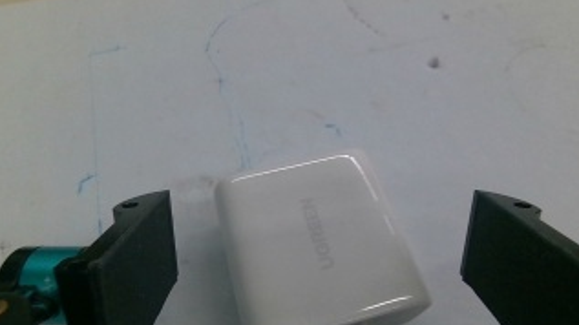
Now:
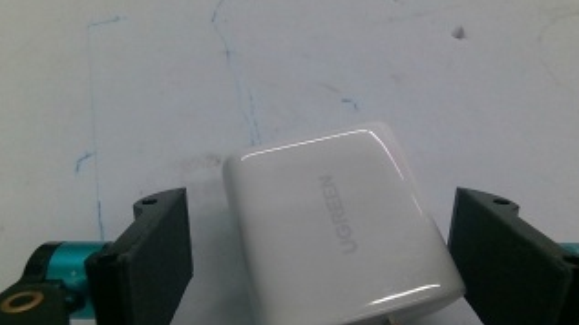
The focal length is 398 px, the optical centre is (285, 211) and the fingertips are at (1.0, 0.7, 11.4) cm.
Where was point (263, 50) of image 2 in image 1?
[254, 78]
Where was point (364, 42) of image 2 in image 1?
[347, 71]
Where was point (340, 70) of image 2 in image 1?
[324, 97]
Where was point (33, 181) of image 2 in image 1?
[38, 201]
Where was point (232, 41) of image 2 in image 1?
[225, 69]
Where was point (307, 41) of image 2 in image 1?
[294, 69]
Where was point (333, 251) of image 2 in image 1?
[313, 267]
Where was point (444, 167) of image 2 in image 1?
[419, 187]
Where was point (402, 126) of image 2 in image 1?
[381, 149]
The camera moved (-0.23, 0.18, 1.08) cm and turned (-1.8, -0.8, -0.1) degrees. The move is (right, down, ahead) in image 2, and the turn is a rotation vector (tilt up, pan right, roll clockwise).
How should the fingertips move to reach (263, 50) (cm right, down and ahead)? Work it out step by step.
Match in image 1: (254, 78)
Lens distortion: small
Without the rotation = (254, 78) rotated by (1.8, 0.8, 0.1) degrees = (260, 64)
Disparity in y = 64 - 50 = 14 px
Pixels from centre = 64 - 211 = -147 px
Depth = (focal length * move down - pixels from centre * move ahead) / disparity = (398 * 0.18 - (-147) * 1.08) / 14 = (71.64 - (-158.76)) / 14 = 230.4 / 14 = 16.5 cm
Right of the camera = (x - centre x) * depth / focal length = (263 - 285) * 16.5 / 398 = -0.9 cm
Down from the camera = (y - centre y) * depth / focal length = (50 - 211) * 16.5 / 398 = -6.7 cm
Offset = (right, down, depth) - fingertips = (-0.9, -6.7, 16.5) - (1.0, 0.7, 11.4) = (-1.9, -7.4, 5.1) cm
Between the fingers? no
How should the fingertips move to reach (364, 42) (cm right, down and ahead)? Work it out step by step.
Match in image 1: (347, 71)
Lens distortion: small
Without the rotation = (347, 71) rotated by (1.8, 0.8, 0.1) degrees = (354, 57)
Disparity in y = 57 - 42 = 15 px
Pixels from centre = 57 - 211 = -154 px
Depth = (focal length * move down - pixels from centre * move ahead) / disparity = (398 * 0.18 - (-154) * 1.08) / 15 = (71.64 - (-166.32)) / 15 = 237.96 / 15 = 15.9 cm
Right of the camera = (x - centre x) * depth / focal length = (364 - 285) * 15.9 / 398 = 3.2 cm
Down from the camera = (y - centre y) * depth / focal length = (42 - 211) * 15.9 / 398 = -6.8 cm
Offset = (right, down, depth) - fingertips = (3.2, -6.8, 15.9) - (1.0, 0.7, 11.4) = (2.2, -7.5, 4.5) cm
Between the fingers? no
